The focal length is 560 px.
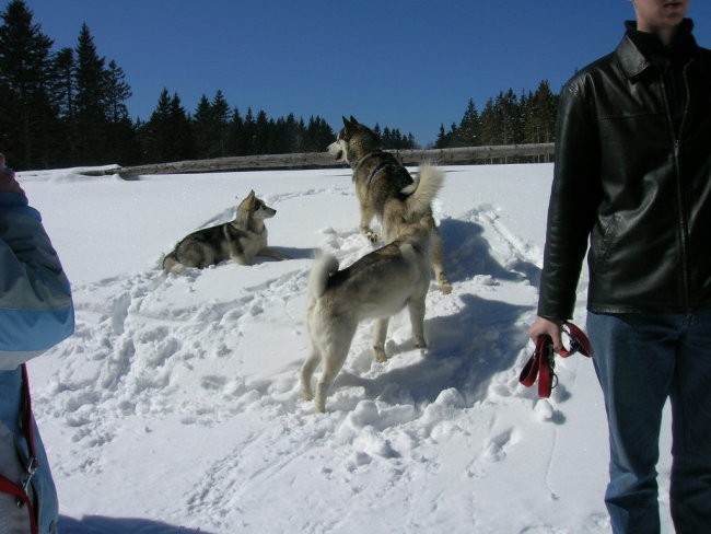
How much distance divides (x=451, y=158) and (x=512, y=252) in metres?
9.05

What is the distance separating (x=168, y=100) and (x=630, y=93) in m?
56.6

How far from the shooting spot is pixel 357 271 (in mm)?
5105

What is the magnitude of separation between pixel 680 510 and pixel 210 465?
2919 mm

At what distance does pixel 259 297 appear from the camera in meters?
6.93

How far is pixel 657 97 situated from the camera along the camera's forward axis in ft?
6.71

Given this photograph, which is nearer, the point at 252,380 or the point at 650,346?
the point at 650,346

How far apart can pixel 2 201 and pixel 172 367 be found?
408cm

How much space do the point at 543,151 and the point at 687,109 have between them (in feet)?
53.5

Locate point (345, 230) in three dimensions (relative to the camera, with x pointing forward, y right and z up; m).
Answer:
(8.95, -0.17, 0.58)

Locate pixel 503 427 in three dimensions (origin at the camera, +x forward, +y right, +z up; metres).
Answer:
(4.07, 1.08, -1.17)

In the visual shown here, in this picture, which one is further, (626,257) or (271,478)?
(271,478)

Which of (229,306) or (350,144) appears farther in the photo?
(350,144)

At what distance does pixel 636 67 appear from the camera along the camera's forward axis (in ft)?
6.78

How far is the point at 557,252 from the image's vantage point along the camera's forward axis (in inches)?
91.9

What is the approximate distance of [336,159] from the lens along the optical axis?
10.4 meters

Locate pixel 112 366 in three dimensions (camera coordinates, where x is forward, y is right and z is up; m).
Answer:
(5.61, -2.43, -0.99)

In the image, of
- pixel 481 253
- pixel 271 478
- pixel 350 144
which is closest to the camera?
pixel 271 478

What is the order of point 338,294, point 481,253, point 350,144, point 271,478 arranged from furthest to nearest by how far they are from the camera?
point 350,144, point 481,253, point 338,294, point 271,478

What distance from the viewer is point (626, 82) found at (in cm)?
210

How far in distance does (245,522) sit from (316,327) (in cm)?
184

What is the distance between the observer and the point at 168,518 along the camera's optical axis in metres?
3.43

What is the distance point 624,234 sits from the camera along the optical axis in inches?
83.4
